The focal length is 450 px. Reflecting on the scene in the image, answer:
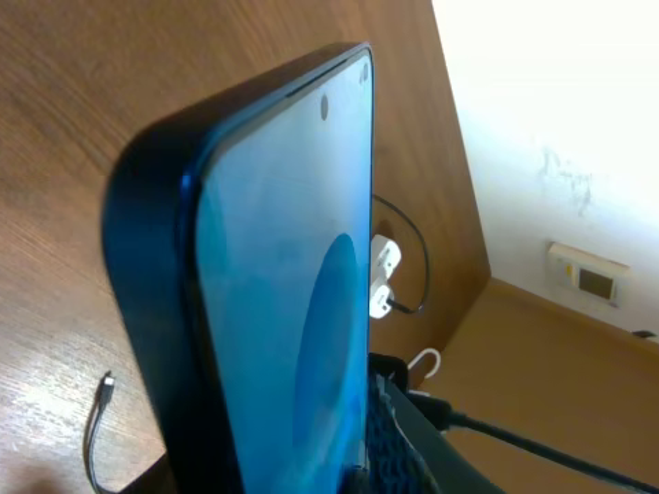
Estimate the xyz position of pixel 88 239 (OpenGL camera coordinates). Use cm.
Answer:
(-19.1, 0.6, -34.5)

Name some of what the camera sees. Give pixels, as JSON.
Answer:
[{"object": "screen", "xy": [286, 302]}]

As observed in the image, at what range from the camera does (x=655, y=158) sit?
537mm

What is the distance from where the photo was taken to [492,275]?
105.3cm

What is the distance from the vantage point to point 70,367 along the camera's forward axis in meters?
0.373

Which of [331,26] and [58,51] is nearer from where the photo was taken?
[58,51]

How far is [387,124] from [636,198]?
0.351 meters

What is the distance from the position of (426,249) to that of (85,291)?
54.4 centimetres

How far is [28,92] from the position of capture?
28.3 cm

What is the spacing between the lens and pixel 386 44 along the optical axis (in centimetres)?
51.2

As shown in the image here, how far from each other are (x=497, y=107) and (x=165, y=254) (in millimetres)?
660

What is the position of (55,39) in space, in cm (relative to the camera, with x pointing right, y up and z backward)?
(-17.9, 13.6, -28.4)

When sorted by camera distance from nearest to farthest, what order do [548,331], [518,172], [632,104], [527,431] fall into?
[632,104] → [518,172] → [527,431] → [548,331]

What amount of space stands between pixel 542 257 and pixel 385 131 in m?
0.476

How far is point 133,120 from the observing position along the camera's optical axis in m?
0.339

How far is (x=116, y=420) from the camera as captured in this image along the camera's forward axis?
42.6cm

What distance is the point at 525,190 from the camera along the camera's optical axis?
2.394ft

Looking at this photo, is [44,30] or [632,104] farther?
[632,104]
